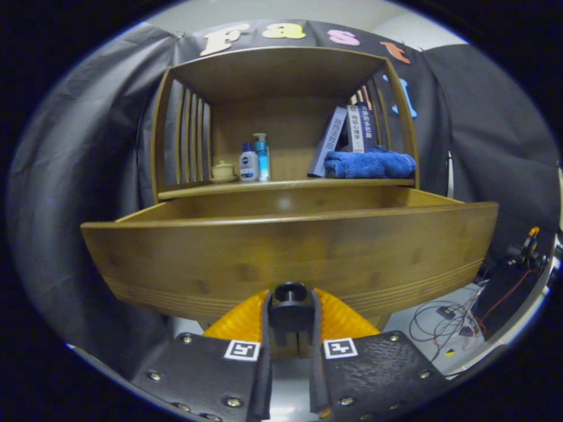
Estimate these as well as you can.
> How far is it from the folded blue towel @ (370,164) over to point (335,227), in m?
around 0.242 m
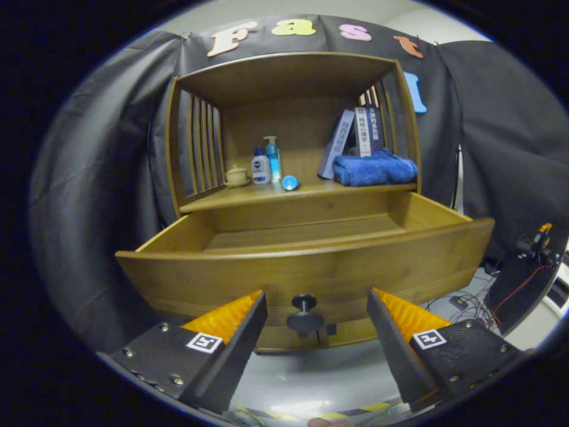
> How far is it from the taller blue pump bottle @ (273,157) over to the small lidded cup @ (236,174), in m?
around 0.136 m
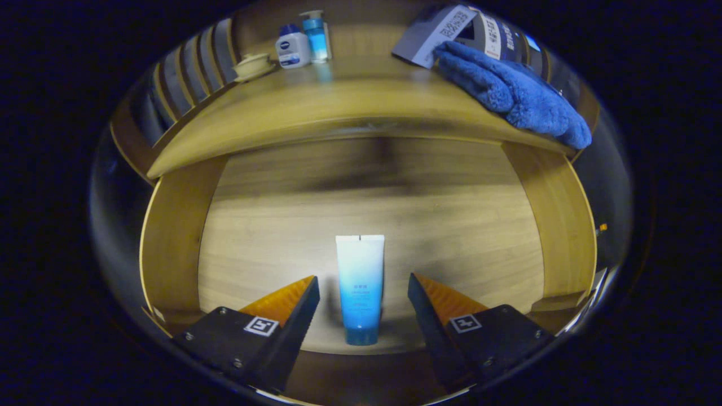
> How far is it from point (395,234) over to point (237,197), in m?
around 0.223 m
